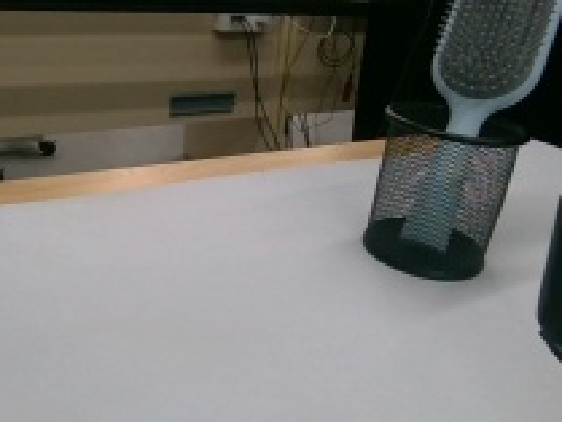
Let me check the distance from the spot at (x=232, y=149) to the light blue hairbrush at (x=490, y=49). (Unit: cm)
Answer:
about 158.6 centimetres
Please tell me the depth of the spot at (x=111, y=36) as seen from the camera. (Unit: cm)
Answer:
about 141.6 centimetres
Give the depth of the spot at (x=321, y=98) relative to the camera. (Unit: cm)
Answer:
about 185.1 centimetres
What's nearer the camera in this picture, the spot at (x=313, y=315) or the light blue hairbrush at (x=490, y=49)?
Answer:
the spot at (x=313, y=315)
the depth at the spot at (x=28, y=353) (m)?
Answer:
about 0.264 metres
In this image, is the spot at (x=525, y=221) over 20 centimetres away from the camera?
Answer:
yep
